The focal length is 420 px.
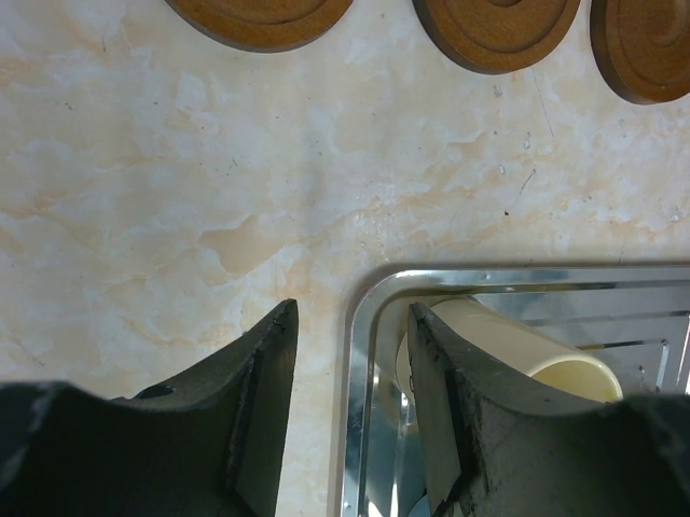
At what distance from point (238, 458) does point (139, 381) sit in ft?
0.57

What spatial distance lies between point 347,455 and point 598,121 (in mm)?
275

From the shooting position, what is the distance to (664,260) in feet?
1.07

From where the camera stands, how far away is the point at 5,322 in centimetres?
19.8

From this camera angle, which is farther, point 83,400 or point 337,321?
point 337,321

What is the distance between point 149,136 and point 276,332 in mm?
140

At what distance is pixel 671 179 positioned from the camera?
31.2 centimetres

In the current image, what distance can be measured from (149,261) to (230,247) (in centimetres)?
4.0

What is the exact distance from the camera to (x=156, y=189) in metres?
0.21

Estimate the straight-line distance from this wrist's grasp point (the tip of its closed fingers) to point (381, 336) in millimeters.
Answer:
117

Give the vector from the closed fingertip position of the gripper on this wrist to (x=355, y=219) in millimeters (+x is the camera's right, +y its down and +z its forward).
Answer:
(2, -42, 92)

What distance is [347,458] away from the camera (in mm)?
265

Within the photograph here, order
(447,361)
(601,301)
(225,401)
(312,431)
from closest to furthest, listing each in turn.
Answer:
(225,401) < (447,361) < (312,431) < (601,301)

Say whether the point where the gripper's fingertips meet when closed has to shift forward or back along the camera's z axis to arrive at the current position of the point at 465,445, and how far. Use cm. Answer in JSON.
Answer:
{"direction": "back", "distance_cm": 7.5}

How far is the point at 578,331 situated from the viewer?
31.3cm

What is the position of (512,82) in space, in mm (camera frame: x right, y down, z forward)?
(99, -108, 255)

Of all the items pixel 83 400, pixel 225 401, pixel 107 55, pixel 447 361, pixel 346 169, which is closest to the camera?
pixel 83 400

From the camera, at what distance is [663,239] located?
32.2 cm

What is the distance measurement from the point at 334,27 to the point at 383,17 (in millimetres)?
28

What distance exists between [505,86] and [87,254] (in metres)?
0.25

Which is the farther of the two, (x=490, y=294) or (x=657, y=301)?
(x=657, y=301)

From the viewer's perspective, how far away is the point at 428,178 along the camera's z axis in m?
0.25

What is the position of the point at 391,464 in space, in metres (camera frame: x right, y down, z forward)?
(0.028, 0.140, 0.285)

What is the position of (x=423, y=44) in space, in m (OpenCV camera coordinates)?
(0.040, -0.119, 0.233)

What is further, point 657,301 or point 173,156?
point 657,301

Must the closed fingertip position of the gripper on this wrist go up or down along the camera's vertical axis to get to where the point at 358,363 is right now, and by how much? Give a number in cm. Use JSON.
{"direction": "down", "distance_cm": 4.3}

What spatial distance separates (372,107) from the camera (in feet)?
0.76
